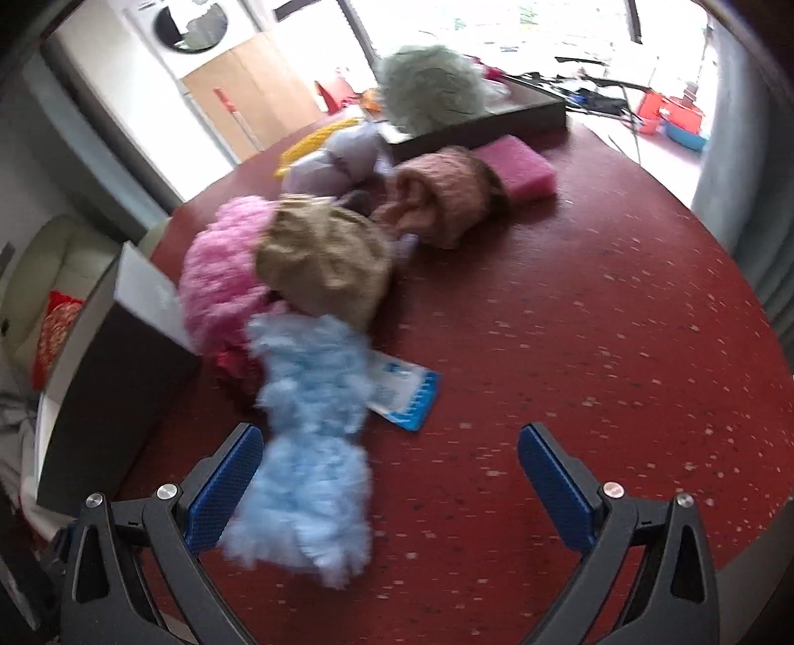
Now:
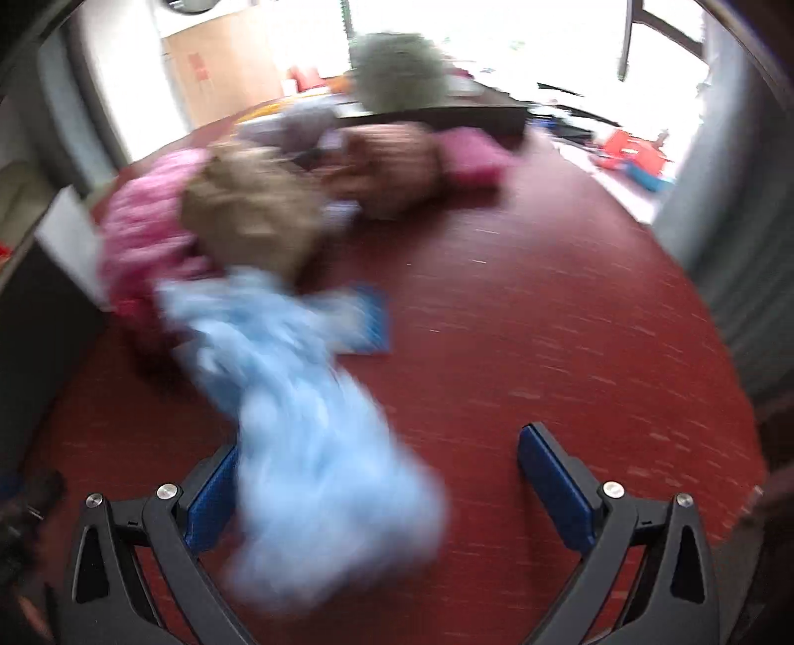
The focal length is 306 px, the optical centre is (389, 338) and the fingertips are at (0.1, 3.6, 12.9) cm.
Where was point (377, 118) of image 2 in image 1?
[422, 142]
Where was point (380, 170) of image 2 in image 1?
[437, 205]
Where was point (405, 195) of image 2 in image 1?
[463, 223]
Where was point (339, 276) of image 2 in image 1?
[406, 309]
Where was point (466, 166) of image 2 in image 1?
[516, 182]
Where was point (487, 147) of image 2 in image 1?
[533, 156]
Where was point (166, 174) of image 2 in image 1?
[231, 228]
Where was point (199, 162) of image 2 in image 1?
[264, 215]
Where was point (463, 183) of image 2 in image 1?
[514, 200]
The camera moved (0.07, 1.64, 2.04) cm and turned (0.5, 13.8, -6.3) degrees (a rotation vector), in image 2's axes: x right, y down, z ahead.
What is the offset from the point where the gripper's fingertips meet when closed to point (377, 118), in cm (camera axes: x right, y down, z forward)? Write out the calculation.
Match in image 1: (422, 142)
Lens distortion: too large to triangulate
Depth ≈ 21.9 cm
Right of the camera ≈ -1.0 cm
Down from the camera ≈ -19.5 cm
From the fingertips = (right, down, depth) − fingertips = (-1.0, -19.5, 21.9) − (0.1, 3.6, 12.9) = (-1.1, -23.1, 9.0) cm
Between the fingers? no
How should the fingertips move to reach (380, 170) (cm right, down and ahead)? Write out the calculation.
Match in image 1: (437, 205)
Lens distortion: too large to triangulate
Depth ≈ 14.9 cm
Right of the camera ≈ -0.5 cm
Down from the camera ≈ -9.2 cm
From the fingertips = (right, down, depth) − fingertips = (-0.5, -9.2, 14.9) − (0.1, 3.6, 12.9) = (-0.6, -12.8, 2.0) cm
Between the fingers? no
